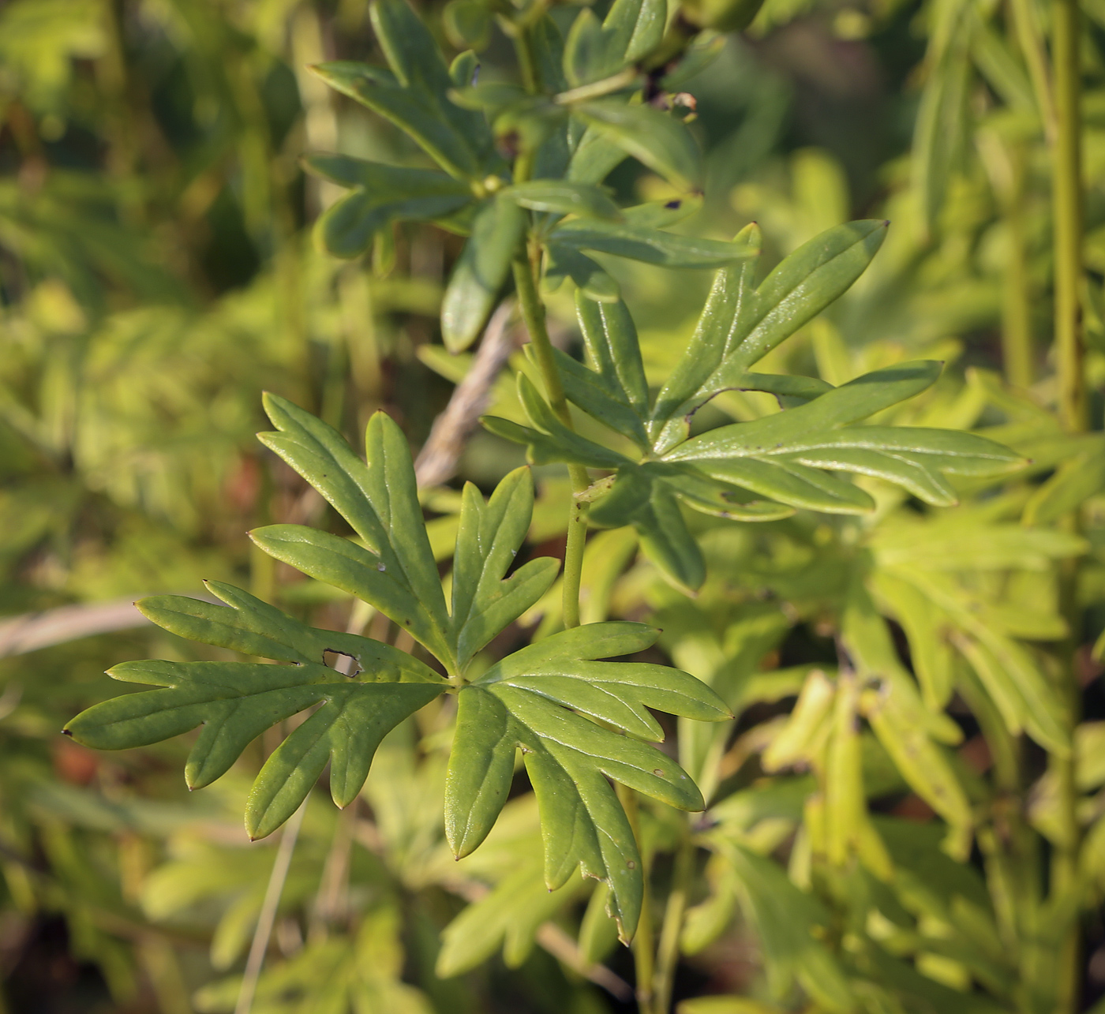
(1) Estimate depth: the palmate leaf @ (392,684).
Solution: 0.22 m
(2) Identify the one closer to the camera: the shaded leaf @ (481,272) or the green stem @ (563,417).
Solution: the shaded leaf
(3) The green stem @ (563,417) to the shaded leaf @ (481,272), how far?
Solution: 0.04 m
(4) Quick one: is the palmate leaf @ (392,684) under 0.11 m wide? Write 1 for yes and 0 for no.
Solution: 1
